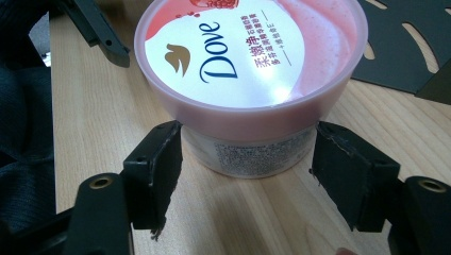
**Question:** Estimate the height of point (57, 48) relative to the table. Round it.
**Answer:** Its height is 0 centimetres.

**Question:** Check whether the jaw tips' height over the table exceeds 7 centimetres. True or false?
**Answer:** false

